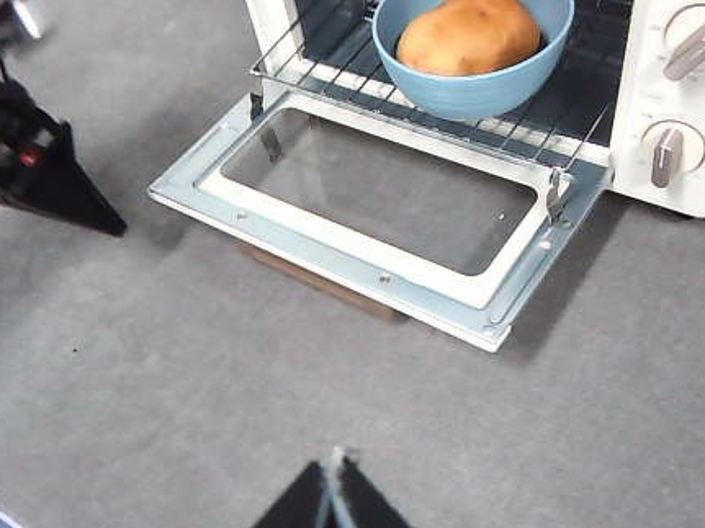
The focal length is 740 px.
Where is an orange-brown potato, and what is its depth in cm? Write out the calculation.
Position in the image: (481, 31)
Opposite edges: (397, 51), (532, 18)
Apparent size = sqrt((532 - 397)^2 + (51 - 18)^2) = 139 px
Physical size: about 8.3 cm
Depth = focal length * physical size / apparent size = 740 * 8.3 / 139 = 44.2 cm
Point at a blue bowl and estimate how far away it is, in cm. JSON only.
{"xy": [475, 97], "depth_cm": 43.7}
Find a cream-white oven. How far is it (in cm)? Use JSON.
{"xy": [442, 219], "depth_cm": 54.7}
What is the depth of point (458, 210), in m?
0.549
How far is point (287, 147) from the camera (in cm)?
61.5
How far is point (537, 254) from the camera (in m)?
0.461
